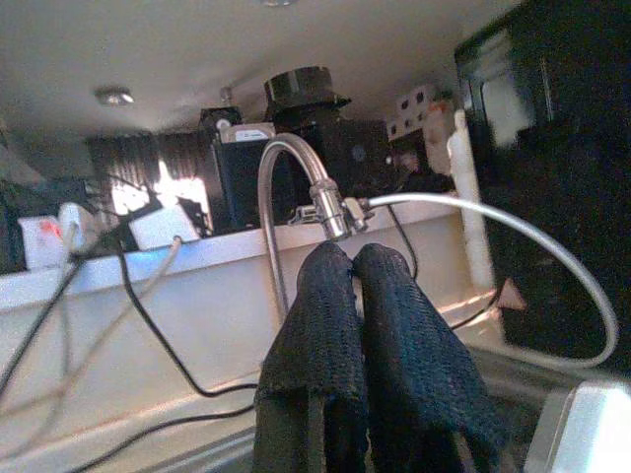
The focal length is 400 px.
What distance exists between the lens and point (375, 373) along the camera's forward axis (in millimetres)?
68

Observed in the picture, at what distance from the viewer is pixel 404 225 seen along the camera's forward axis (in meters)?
0.677

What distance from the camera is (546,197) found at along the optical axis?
48.4cm

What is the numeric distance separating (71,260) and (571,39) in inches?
23.54

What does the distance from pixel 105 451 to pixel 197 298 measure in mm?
200

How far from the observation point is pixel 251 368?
21.77 inches

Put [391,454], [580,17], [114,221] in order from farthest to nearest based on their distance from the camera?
[114,221]
[580,17]
[391,454]

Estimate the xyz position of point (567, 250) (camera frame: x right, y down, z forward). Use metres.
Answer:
(0.295, 0.014, 0.472)

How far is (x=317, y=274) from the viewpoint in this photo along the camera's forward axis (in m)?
0.082

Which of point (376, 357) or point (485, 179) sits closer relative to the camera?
point (376, 357)

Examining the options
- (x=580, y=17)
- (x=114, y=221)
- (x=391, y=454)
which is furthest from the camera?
(x=114, y=221)

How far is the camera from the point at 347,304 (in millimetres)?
73

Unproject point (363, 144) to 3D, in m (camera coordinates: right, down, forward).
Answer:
(0.077, -0.165, 0.696)

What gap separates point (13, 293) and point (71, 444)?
185 mm

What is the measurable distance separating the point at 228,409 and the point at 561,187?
0.493 metres

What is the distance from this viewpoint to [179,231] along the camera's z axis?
18.59 inches

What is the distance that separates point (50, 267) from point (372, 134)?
1.706 ft

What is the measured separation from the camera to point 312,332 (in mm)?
66

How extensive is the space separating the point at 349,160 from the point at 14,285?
49.2cm

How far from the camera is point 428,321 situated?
0.069 meters

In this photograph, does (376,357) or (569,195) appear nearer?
(376,357)

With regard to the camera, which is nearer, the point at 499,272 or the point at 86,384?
the point at 86,384

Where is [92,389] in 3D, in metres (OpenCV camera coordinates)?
(-0.267, 0.178, 0.469)
